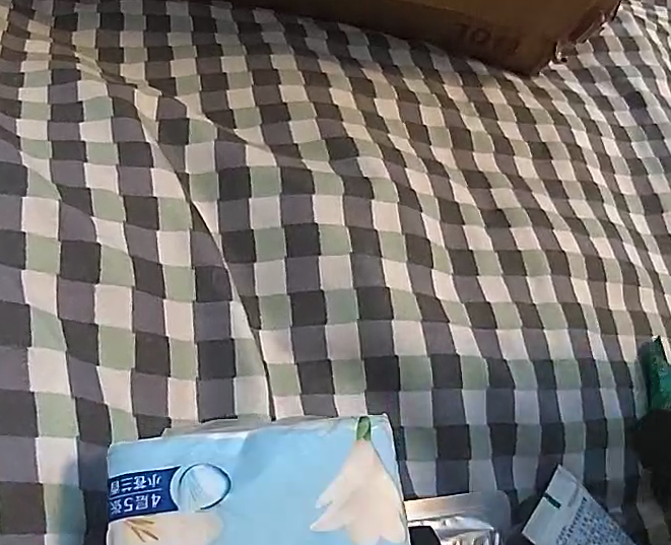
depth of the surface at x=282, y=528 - 89 mm.
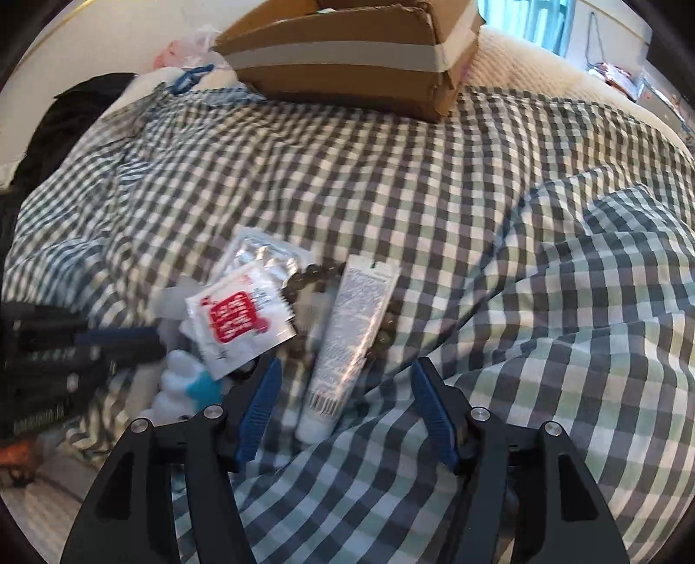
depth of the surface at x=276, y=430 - 147 mm.
